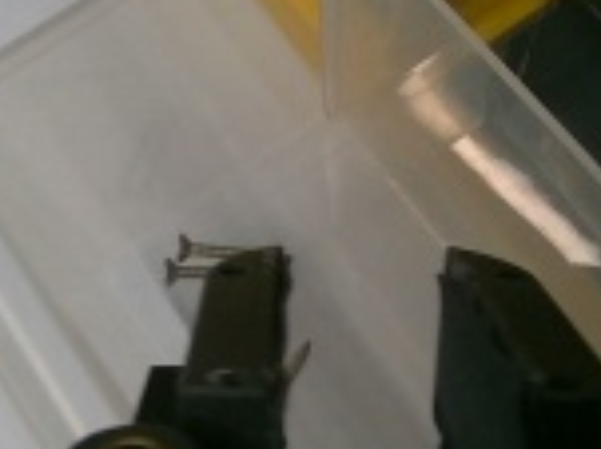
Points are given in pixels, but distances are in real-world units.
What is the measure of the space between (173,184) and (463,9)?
8.4cm

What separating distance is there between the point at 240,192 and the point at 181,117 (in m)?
0.05

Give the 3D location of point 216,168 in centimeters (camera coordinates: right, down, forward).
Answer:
(-2.2, -1.4, 22.5)

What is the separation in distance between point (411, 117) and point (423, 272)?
0.185 ft

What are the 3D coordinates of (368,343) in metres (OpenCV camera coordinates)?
(0.016, 0.029, 0.209)

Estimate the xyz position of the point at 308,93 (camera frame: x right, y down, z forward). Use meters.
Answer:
(0.002, -0.033, 0.222)

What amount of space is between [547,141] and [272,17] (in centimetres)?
6.3

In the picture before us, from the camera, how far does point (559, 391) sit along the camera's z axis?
73 mm

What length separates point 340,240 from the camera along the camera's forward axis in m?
0.22

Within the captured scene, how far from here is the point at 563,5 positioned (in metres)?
0.22

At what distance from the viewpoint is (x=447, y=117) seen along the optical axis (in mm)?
151

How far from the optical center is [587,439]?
7.2cm

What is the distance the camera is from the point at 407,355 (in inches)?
8.20

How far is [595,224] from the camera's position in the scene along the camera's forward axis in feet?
0.41

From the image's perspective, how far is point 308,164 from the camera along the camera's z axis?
0.23m

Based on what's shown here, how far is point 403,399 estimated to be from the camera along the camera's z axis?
0.672ft
